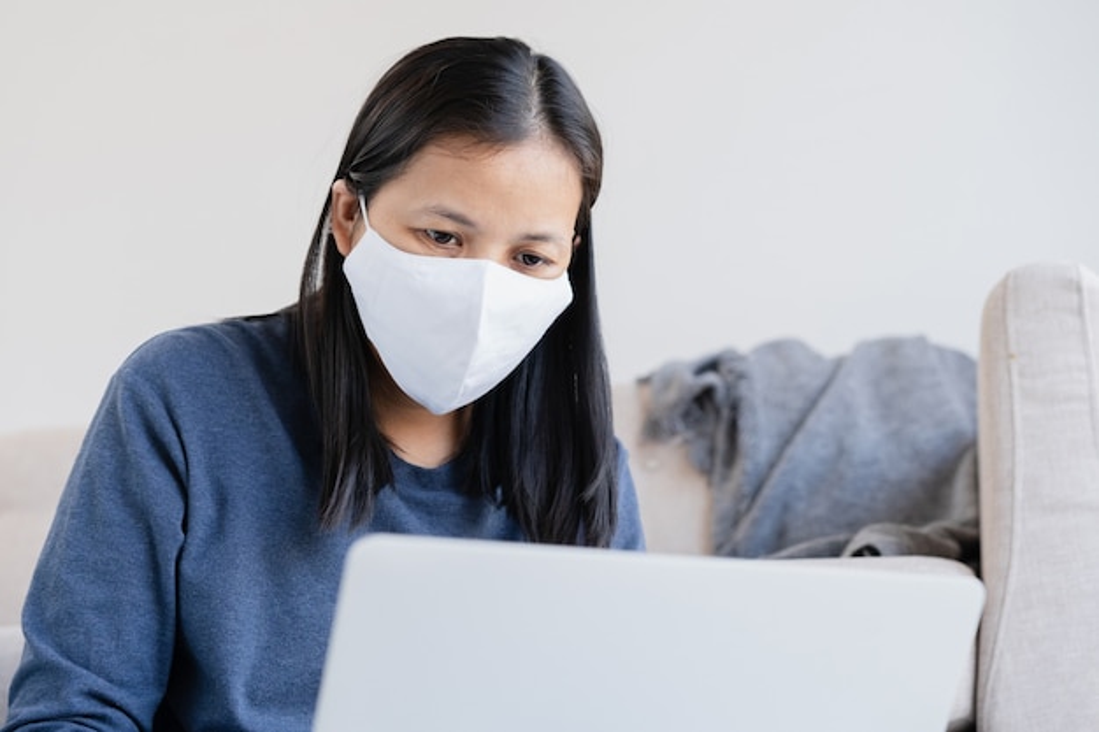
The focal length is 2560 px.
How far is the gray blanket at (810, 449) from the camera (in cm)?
197.3
